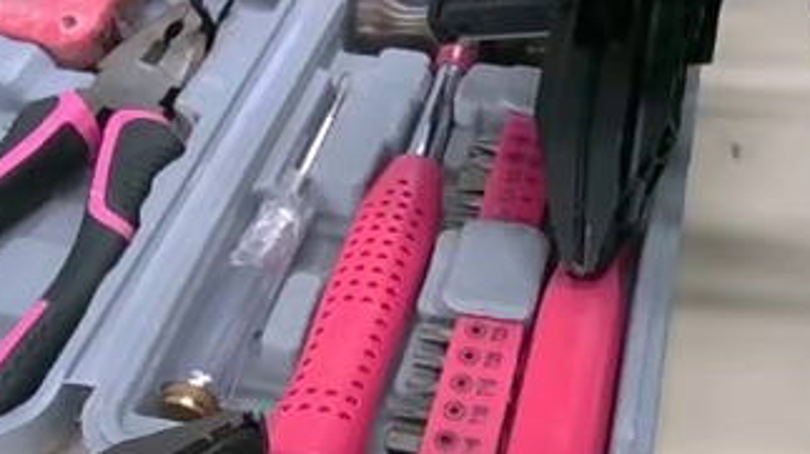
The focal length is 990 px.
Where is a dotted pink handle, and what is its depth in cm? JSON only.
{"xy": [319, 427], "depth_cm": 21.0}
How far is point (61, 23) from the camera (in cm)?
29.5
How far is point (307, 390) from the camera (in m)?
0.217
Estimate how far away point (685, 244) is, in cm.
27.5
